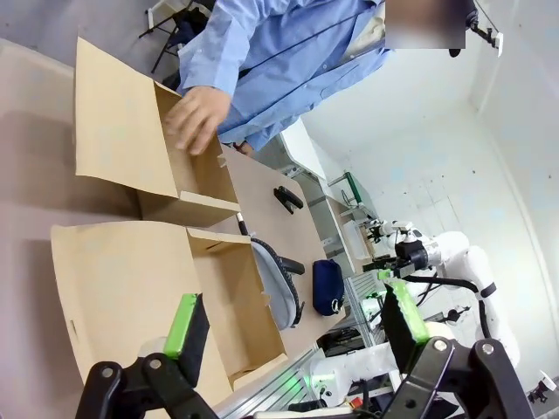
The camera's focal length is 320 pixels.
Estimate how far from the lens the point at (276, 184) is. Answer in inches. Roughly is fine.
43 inches
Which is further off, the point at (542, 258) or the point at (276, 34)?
the point at (542, 258)
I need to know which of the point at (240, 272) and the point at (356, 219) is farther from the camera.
the point at (356, 219)
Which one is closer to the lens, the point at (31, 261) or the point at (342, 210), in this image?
the point at (31, 261)
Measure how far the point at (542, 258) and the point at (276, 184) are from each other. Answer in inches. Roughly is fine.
126 inches
